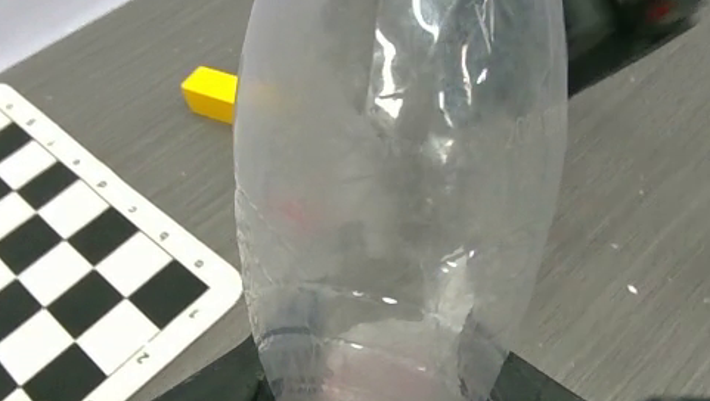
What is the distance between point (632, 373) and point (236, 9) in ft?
1.449

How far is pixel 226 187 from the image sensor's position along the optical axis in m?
0.435

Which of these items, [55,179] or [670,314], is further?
[55,179]

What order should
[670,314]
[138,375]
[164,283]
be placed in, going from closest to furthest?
[670,314] → [138,375] → [164,283]

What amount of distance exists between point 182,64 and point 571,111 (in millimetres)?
312

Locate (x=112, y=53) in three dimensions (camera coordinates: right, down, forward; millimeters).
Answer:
(-207, -125, 562)

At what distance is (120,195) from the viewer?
44.8 centimetres

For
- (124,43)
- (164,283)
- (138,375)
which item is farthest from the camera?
(124,43)

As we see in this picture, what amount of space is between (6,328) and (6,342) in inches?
0.44

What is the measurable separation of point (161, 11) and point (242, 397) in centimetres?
56.7

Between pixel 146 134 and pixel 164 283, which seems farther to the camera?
pixel 146 134

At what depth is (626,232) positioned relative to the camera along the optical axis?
36.0 centimetres

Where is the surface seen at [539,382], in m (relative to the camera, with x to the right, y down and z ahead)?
(0.027, 0.027, 0.091)

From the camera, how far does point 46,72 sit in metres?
0.561

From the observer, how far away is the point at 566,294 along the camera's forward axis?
341 millimetres

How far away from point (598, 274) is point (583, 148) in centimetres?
9.7

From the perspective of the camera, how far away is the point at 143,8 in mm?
603

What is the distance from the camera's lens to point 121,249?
1.363 ft

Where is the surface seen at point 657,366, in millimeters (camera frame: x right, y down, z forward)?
(151, 83, 307)

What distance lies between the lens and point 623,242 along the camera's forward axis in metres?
0.356

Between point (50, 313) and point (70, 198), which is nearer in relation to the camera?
point (50, 313)

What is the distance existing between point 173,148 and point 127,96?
0.082 m

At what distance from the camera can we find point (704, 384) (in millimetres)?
297
